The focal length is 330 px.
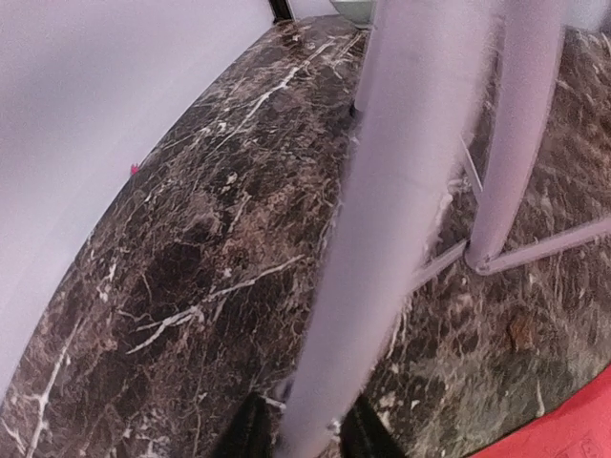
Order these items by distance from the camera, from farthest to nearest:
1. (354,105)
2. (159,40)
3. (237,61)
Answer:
(237,61) > (159,40) > (354,105)

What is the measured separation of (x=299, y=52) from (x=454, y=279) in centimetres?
42.3

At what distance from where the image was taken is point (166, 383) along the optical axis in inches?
8.41

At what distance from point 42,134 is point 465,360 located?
18.08 inches

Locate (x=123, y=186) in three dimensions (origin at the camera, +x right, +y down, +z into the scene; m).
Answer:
(-0.227, -0.057, 0.385)

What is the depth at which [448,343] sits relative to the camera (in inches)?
6.98

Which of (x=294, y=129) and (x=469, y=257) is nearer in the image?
(x=469, y=257)

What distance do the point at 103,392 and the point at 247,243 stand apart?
18.3 cm

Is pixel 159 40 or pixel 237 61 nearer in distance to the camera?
pixel 159 40

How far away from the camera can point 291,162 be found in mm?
311

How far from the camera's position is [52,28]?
26.1 centimetres

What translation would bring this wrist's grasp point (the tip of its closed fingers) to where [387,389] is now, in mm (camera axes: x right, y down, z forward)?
(50, 40, 81)

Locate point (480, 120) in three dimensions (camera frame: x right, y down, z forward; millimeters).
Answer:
(178, -107, 273)

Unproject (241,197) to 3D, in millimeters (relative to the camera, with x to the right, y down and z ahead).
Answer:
(-53, -31, 304)

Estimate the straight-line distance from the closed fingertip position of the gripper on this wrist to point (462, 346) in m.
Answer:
0.128

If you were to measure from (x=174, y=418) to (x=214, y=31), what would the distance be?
0.570 meters

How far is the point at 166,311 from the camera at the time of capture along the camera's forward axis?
252mm

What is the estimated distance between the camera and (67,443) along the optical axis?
0.648 feet

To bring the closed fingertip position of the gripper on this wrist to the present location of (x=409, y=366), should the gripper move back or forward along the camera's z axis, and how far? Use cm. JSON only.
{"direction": "forward", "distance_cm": 8.5}

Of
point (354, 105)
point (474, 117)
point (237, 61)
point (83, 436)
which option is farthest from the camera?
point (237, 61)

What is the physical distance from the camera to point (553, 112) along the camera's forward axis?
0.253 meters

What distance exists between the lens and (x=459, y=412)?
15.1 centimetres

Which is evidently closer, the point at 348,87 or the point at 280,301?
the point at 280,301

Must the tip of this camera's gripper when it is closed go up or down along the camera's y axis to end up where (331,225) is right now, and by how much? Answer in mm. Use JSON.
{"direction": "up", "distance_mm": 58}

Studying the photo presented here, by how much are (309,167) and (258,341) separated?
0.163 metres

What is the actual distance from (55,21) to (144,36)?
140mm

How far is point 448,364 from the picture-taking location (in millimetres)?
170
